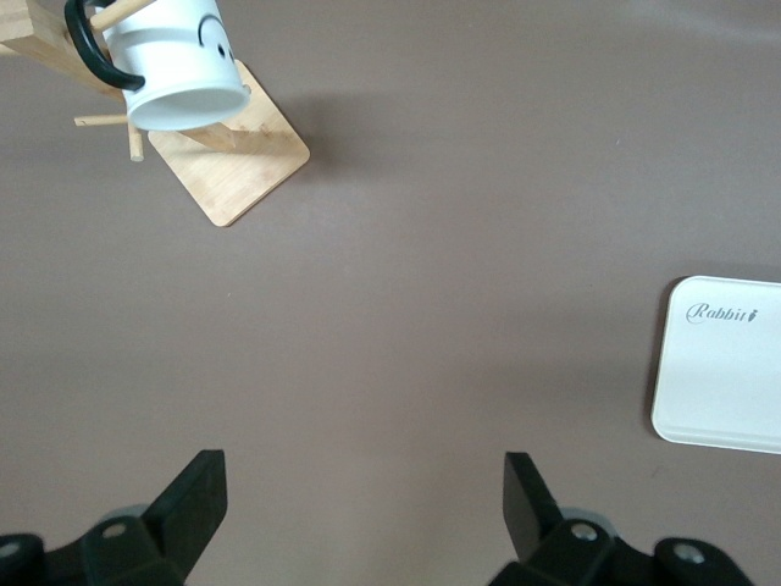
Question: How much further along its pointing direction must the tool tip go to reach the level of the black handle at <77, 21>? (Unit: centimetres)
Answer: Roughly 15.4 cm.

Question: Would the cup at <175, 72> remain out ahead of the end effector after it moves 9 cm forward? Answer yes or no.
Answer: Yes

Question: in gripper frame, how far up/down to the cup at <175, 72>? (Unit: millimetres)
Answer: The gripper should go 205 mm up.

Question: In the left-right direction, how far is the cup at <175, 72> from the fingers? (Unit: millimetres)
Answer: Probably 143 mm to the left.

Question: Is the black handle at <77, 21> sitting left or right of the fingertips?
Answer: left

